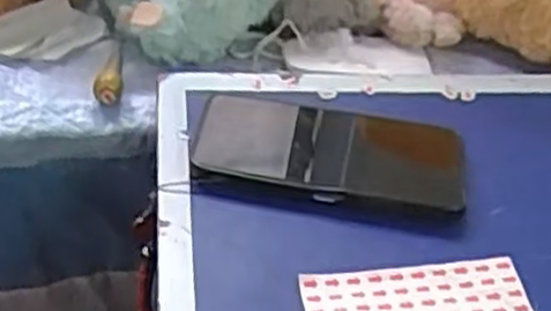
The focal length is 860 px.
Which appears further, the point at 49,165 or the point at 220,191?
the point at 49,165

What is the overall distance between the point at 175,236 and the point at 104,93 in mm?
147

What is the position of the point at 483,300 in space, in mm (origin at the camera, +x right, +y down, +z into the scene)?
(110, 77, 480)

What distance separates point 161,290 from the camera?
462 mm

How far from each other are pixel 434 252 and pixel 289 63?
0.22 meters

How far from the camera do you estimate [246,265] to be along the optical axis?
486mm

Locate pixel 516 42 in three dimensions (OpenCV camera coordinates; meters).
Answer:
(0.182, -0.086, 0.675)

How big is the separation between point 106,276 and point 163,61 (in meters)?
0.17

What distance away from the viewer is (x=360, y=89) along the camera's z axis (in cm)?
60.7

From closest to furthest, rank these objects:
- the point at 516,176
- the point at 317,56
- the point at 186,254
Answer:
the point at 186,254
the point at 516,176
the point at 317,56

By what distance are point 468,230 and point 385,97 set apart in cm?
12.3

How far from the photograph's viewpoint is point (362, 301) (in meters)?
0.47

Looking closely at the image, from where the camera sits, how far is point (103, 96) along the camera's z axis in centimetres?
59.1

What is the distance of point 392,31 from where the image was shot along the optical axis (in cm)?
68.6

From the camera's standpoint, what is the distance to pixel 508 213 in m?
0.53

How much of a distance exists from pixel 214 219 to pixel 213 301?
0.06 metres

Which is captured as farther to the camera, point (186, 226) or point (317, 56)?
point (317, 56)

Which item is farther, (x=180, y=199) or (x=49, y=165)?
(x=49, y=165)

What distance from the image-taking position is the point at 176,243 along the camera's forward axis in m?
0.49

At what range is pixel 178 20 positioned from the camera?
627 mm

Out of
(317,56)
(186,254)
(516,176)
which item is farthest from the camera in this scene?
(317,56)

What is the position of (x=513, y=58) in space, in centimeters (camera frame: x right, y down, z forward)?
(18.3, -7.5, 68.6)

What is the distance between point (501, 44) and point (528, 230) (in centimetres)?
20.9
